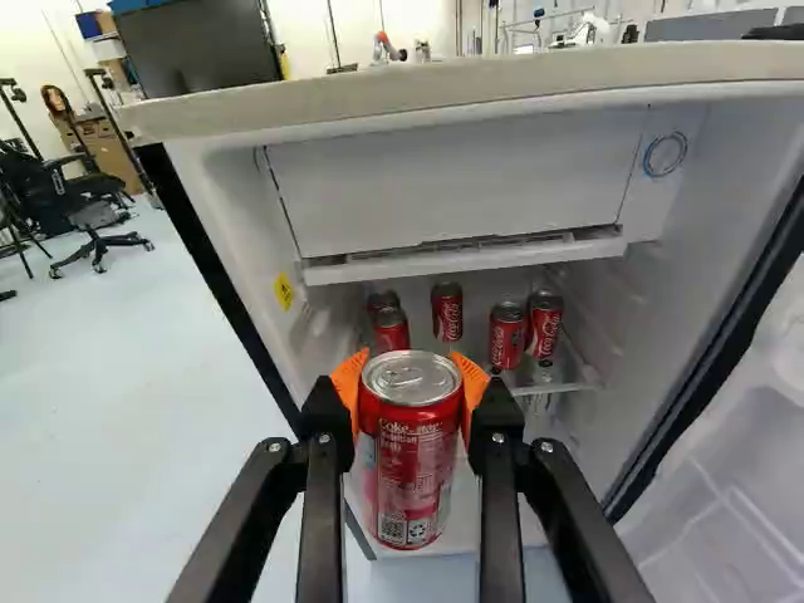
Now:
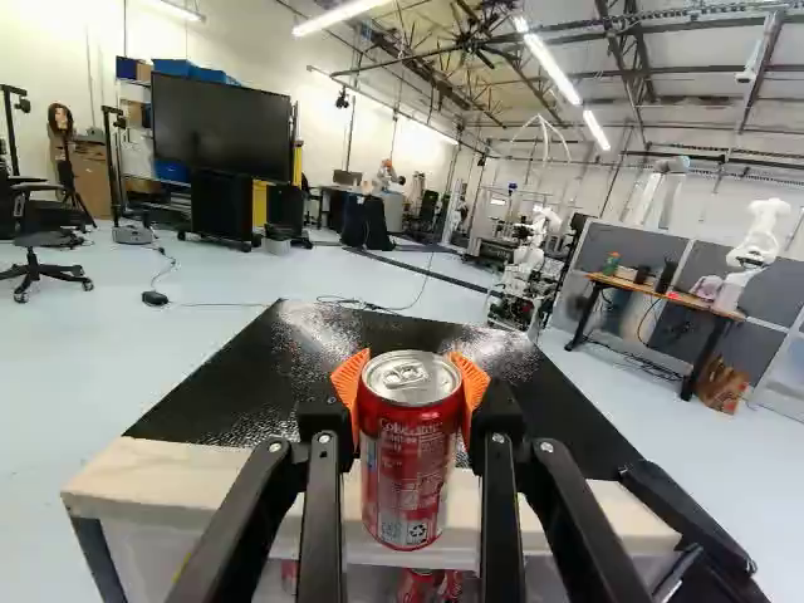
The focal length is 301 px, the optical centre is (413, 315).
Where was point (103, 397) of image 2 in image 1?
[198, 320]
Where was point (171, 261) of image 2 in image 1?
hidden
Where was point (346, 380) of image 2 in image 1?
moved
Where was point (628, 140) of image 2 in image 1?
out of view
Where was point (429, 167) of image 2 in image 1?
[431, 32]
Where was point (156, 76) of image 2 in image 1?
[118, 19]
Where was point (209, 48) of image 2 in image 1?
out of view
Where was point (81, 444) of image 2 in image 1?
[194, 353]
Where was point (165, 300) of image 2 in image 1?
hidden
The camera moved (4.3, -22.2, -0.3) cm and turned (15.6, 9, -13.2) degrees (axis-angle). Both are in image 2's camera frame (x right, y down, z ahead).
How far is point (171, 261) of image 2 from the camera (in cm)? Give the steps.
Same point in image 1: hidden, so can't triangulate
Depth ≈ 301.7 cm
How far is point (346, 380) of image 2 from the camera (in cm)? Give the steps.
Same point in image 1: it moved, so can't triangulate
Depth ≈ 16.8 cm
